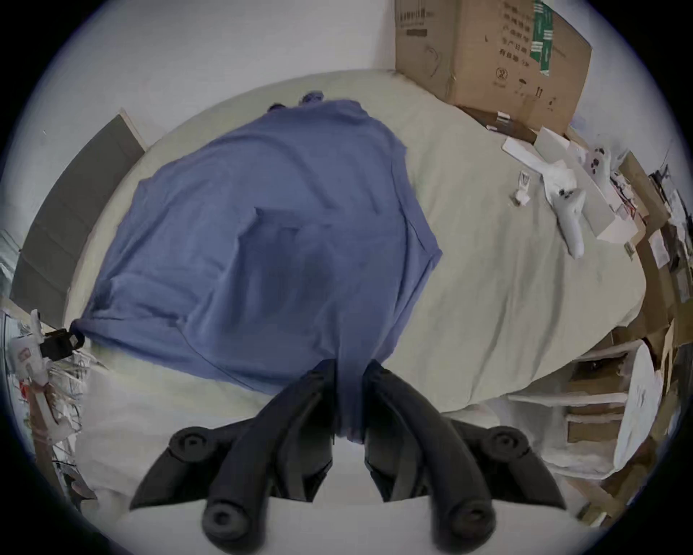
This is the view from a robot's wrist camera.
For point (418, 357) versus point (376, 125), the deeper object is point (376, 125).
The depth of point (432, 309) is 161 mm.
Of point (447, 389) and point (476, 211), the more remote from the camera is point (476, 211).
